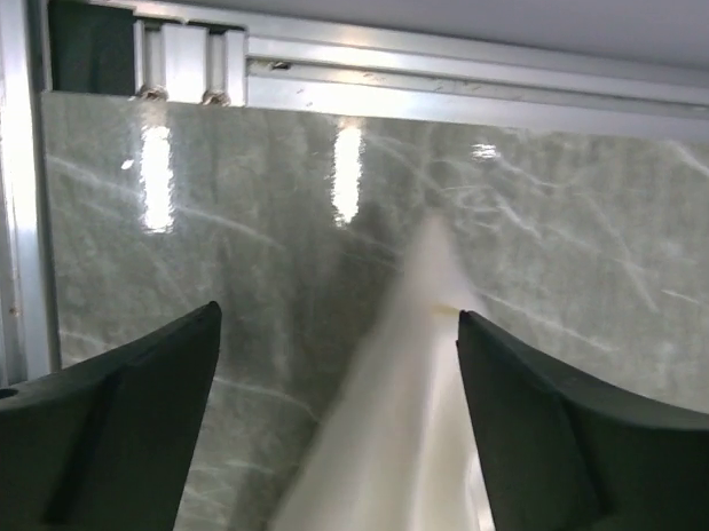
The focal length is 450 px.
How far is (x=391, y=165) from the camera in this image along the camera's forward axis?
0.760 ft

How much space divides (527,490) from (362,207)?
0.17m

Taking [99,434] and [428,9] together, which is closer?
[99,434]

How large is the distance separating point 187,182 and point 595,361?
260 mm

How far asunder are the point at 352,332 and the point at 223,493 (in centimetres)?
11.5

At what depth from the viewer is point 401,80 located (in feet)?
0.79

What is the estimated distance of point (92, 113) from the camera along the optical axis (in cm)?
20.2

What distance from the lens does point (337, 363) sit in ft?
0.81

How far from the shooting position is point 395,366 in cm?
24.8

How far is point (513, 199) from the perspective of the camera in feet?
0.81

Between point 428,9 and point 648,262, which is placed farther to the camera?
point 648,262

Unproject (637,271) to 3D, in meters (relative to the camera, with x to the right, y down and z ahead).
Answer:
(0.175, 0.004, 0.274)

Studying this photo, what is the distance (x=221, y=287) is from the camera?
22.6 cm

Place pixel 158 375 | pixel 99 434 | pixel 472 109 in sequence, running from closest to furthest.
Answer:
1. pixel 99 434
2. pixel 158 375
3. pixel 472 109

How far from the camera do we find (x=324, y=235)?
9.10 inches

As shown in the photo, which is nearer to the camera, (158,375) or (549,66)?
(158,375)

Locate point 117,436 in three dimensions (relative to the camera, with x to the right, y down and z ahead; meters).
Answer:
(-0.046, 0.033, 0.086)

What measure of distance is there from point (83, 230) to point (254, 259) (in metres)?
0.08

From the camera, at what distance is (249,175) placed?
0.719ft

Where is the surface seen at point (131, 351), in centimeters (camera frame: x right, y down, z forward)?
(-5.1, 2.0, 10.2)

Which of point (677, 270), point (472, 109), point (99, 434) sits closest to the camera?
point (99, 434)

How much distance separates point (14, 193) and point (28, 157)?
0.058 feet

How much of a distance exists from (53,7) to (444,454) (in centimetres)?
30.3
